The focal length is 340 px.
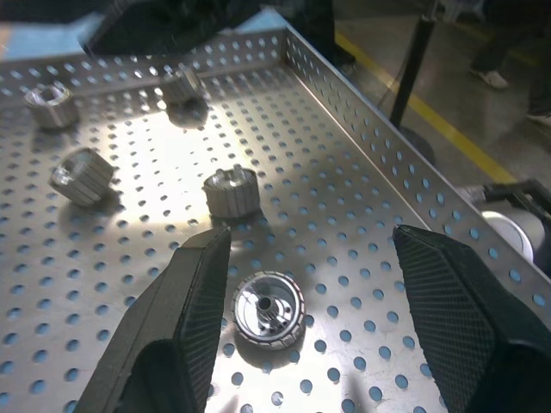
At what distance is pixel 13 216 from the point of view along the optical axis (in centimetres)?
21.7

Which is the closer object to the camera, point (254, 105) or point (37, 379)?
point (37, 379)

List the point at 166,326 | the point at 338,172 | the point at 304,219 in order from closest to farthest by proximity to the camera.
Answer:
1. the point at 166,326
2. the point at 304,219
3. the point at 338,172

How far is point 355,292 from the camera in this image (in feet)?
0.61

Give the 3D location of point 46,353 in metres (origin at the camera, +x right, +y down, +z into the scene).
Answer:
(-0.112, 0.070, 0.163)

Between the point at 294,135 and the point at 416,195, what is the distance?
0.354 feet

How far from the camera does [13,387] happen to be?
152 millimetres

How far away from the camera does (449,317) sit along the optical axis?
0.238ft

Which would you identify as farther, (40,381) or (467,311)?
(40,381)

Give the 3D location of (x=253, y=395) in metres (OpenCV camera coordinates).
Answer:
(-0.011, 0.085, 0.153)

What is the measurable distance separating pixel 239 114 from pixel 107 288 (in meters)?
0.18

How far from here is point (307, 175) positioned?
0.812ft

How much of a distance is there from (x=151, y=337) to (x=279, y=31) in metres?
0.37

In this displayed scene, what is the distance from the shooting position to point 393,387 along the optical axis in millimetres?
154

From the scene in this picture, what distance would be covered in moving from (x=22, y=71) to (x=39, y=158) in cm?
11.9

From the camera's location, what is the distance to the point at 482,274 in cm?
7.1

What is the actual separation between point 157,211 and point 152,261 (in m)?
0.04

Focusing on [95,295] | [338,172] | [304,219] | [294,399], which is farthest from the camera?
[338,172]

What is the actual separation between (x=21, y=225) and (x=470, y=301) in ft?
0.81

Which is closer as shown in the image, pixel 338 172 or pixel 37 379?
pixel 37 379

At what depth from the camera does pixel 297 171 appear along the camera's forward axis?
25.1cm

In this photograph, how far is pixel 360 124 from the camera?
0.894ft

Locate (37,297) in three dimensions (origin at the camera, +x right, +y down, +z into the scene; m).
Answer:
(-0.130, 0.048, 0.181)
